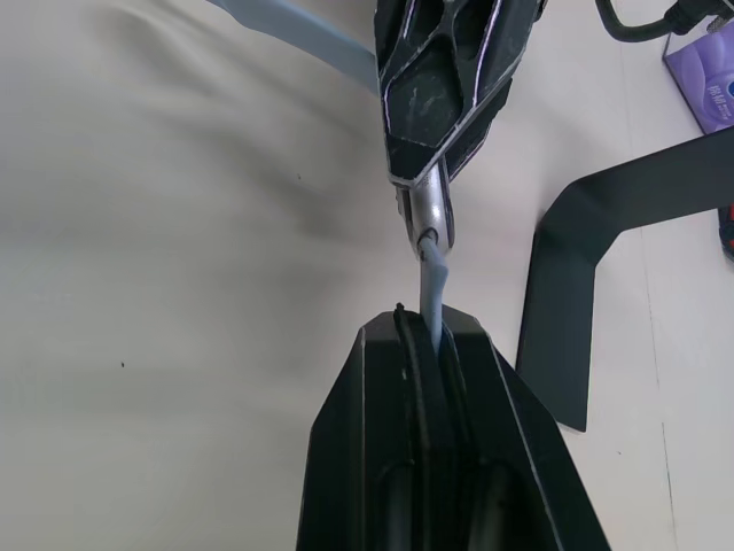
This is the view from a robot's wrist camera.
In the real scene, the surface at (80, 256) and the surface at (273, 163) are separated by 64 millimeters, point to point.
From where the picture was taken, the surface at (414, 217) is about 81 millimeters away.
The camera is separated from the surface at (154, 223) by 124 millimeters.
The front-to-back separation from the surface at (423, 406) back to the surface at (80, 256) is 50 millimeters.
